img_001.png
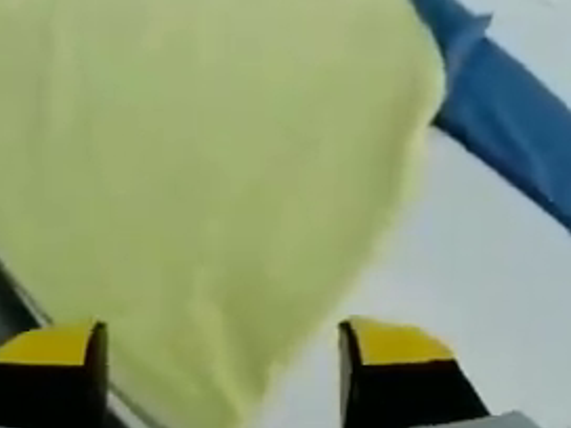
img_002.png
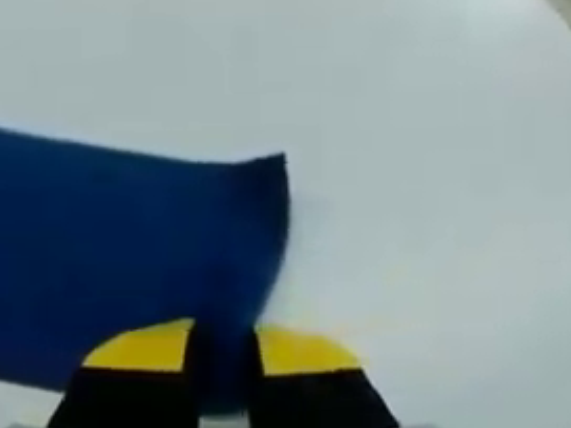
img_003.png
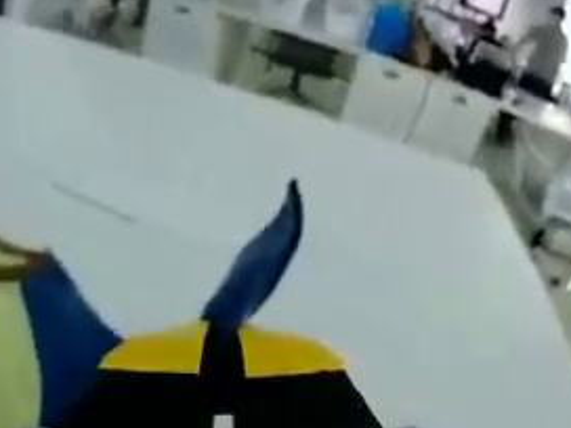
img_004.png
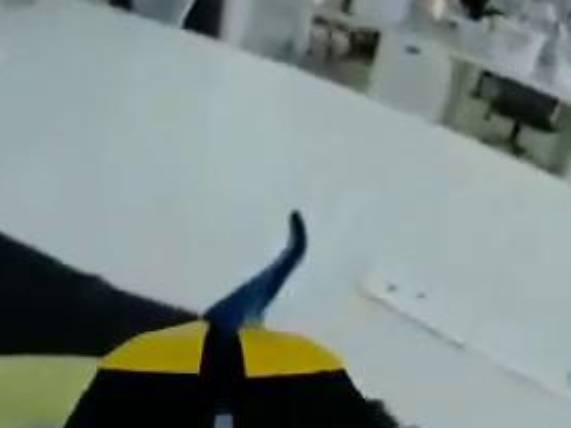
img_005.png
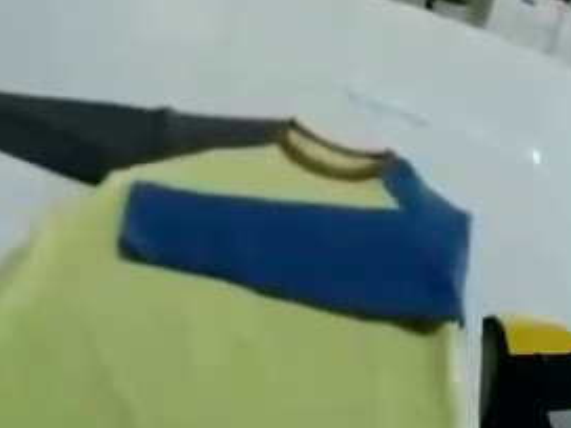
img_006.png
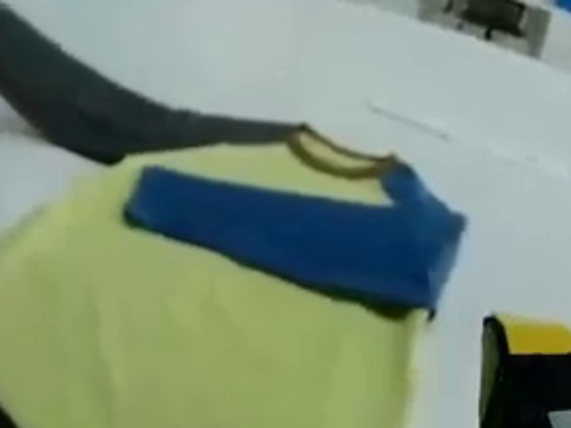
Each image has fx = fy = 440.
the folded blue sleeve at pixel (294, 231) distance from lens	40 cm
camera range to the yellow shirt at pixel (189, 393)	27 cm
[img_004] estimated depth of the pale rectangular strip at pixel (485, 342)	41 cm
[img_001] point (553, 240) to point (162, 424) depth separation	9 cm
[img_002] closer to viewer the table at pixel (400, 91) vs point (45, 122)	Point (45, 122)
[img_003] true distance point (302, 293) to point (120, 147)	35 cm
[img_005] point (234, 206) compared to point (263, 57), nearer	Point (234, 206)
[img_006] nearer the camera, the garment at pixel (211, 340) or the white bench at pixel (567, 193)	The garment
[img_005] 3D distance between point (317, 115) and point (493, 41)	69 cm
